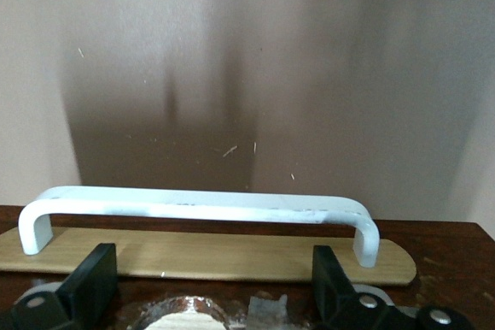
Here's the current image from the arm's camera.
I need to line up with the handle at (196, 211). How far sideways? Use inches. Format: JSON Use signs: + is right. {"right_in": -0.3}
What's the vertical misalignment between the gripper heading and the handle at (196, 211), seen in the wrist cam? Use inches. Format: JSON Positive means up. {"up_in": 1.1}
